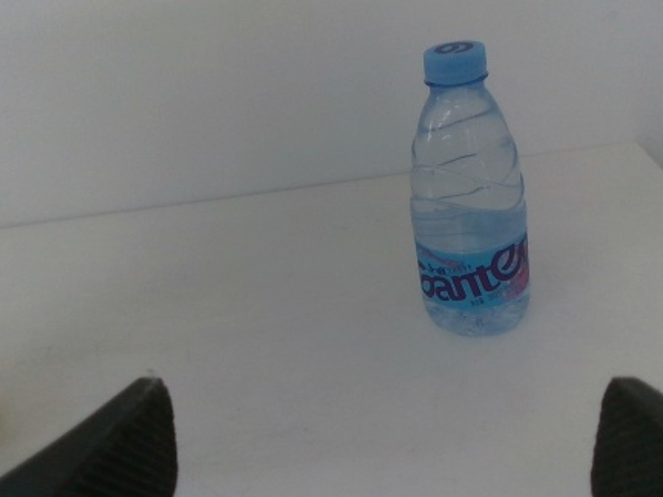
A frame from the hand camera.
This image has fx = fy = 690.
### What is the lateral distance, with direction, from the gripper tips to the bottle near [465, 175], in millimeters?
56 millimeters right

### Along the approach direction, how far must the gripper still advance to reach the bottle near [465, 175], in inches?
10.1 inches

